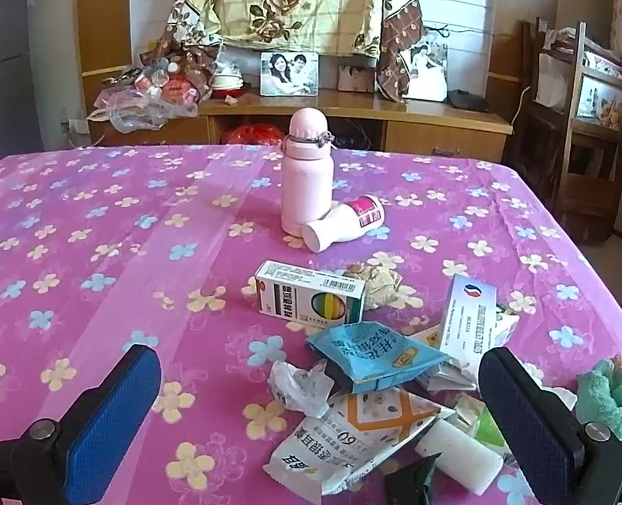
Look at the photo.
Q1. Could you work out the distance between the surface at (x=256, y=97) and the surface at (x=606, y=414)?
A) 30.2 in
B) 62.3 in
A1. B)

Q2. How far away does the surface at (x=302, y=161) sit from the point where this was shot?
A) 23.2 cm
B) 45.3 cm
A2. B)

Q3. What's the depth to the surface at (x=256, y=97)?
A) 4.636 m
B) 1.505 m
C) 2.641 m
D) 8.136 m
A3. B)

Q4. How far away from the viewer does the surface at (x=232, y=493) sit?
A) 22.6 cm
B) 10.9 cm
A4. A)

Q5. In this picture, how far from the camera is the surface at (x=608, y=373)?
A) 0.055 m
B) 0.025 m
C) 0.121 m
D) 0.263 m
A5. D)

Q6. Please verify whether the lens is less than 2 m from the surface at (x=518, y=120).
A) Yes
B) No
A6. A)

